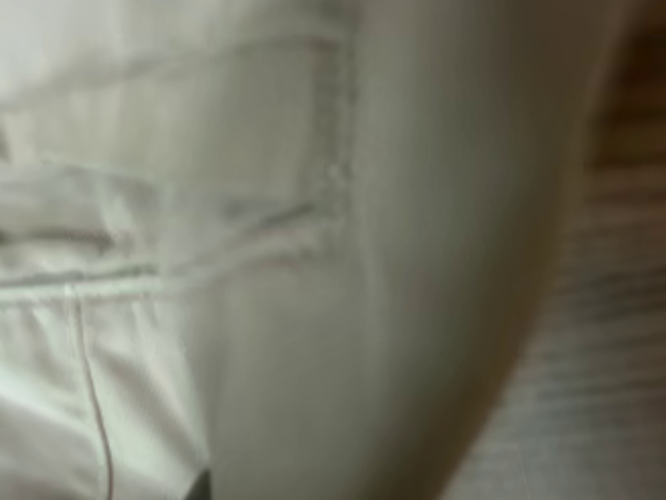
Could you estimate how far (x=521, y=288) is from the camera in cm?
12.7

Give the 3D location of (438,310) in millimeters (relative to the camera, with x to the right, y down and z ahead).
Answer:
(20, 12, 132)

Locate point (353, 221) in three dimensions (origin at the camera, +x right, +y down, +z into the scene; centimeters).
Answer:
(0.3, -0.5, 12.9)

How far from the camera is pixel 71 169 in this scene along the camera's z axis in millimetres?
139

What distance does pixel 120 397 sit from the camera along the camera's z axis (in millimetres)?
152

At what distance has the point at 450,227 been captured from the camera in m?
0.127

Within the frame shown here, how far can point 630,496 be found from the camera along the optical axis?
12.9 centimetres

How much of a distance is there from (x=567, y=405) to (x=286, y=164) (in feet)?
0.227

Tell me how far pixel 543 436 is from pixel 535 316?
2.3 cm

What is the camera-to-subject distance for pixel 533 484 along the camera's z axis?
13.4 cm

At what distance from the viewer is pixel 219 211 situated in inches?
5.26

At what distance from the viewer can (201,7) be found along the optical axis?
0.123 m

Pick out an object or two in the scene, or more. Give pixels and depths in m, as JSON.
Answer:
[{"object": "welt pocket", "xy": [47, 209], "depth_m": 0.144}]

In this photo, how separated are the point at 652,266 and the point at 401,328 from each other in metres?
0.045

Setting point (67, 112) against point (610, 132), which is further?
point (67, 112)

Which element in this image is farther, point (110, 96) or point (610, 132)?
point (110, 96)
